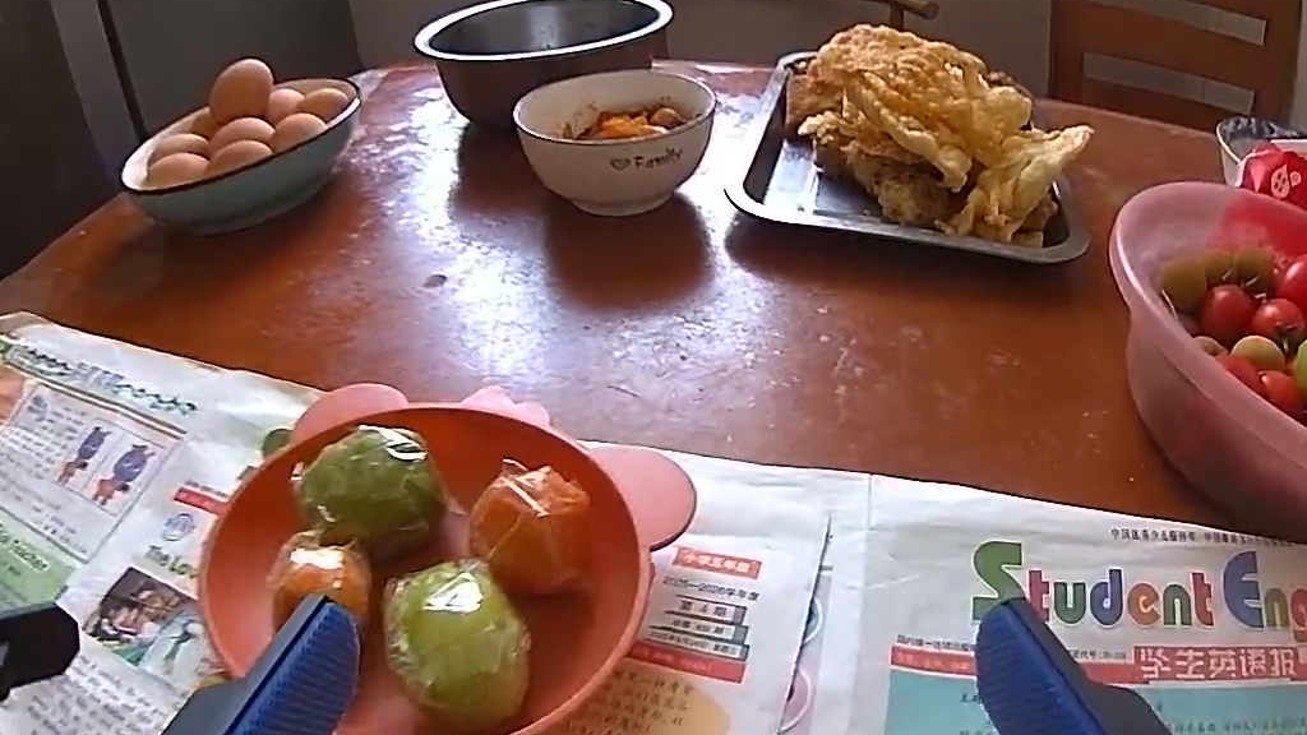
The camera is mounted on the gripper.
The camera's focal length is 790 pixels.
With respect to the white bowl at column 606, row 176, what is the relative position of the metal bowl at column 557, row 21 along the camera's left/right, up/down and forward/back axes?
Left 5.8 centimeters; up 19.4 centimeters; forward 19.2 centimeters.

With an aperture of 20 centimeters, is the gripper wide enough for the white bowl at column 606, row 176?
Yep.

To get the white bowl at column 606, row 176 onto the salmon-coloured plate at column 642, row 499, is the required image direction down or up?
Down.

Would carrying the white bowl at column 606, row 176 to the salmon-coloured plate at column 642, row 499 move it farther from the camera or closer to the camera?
Closer.

